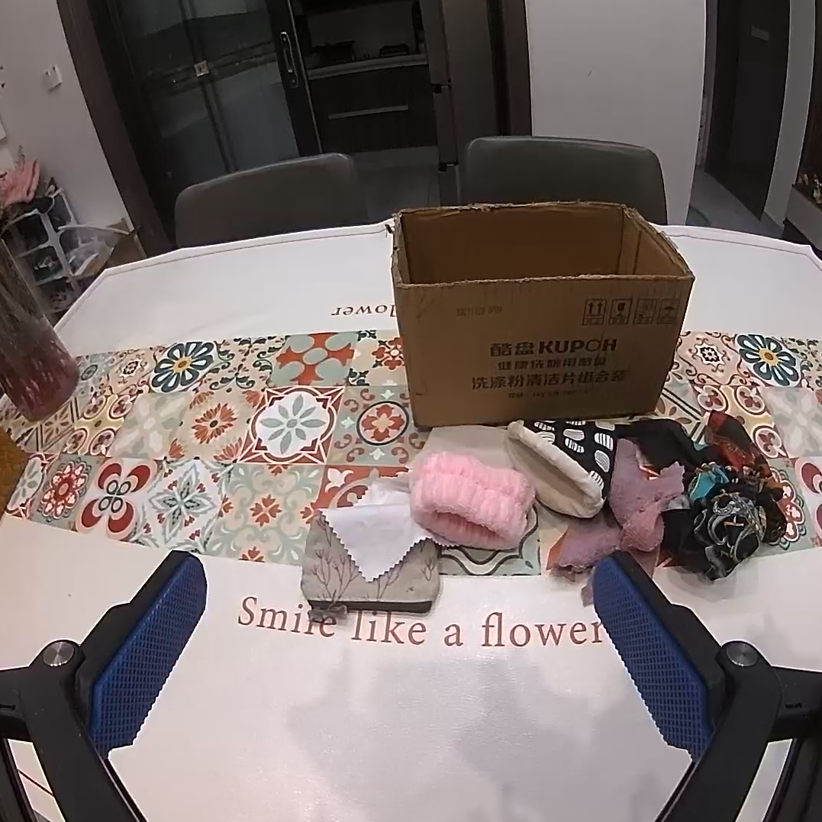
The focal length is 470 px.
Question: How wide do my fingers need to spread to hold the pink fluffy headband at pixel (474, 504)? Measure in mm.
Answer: My estimate is 62 mm.

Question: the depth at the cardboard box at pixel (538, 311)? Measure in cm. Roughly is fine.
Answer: About 32 cm.

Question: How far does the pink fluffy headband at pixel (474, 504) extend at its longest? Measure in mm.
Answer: I'd put the pink fluffy headband at pixel (474, 504) at 88 mm.

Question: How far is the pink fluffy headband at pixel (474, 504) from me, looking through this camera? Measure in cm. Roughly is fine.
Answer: Its depth is about 32 cm.

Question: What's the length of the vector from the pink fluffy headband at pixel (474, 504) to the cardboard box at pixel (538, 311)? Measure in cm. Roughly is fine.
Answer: Best guess: 15 cm.

